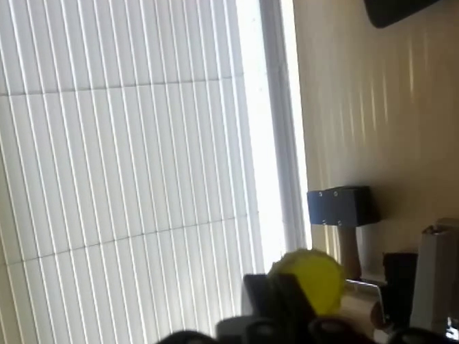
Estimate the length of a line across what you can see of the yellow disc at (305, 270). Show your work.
Actual size ≈ 2.4 cm
Endpoints: (286, 254), (340, 299)
Size in the image = √((340 − 286)² + (299 − 254)²) = 70 px
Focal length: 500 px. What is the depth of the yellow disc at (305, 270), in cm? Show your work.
Distance = focal length × actual size ÷ size in the image = 500 × 2.4 ÷ 70 = 17.1 cm
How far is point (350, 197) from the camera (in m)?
0.610
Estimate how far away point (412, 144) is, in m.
0.550
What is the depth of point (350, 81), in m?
0.624
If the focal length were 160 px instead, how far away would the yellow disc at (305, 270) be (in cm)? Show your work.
Distance = focal length × actual size ÷ size in the image = 160 × 2.4 ÷ 70 = 5.5 cm
